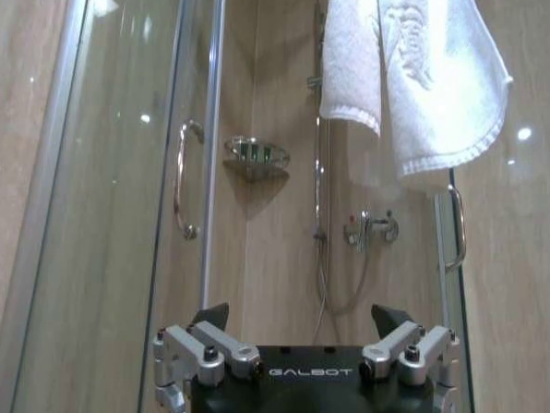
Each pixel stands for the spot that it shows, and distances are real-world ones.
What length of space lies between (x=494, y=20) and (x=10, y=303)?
1.487 metres

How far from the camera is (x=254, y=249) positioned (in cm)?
131.2

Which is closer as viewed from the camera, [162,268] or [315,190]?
[162,268]

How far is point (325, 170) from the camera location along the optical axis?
121.6 cm

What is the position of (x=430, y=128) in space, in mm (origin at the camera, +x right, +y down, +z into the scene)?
(218, -81, 412)

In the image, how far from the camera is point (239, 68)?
1.391 meters

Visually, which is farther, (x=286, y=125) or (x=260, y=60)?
(x=260, y=60)

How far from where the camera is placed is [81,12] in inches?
29.76

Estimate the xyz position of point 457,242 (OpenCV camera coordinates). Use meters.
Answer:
(0.408, 0.060, 0.650)

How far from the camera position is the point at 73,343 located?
1.659 feet

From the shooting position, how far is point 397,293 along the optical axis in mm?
992

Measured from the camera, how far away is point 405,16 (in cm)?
46.5

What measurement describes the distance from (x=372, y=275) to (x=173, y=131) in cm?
79.4

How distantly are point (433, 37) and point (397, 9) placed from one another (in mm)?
72

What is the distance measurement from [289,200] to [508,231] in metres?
0.766

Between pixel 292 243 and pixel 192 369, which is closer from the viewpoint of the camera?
pixel 192 369

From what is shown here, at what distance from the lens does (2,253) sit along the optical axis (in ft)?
1.987

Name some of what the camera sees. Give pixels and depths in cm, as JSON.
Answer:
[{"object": "white towel", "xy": [414, 70], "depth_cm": 45.0}]
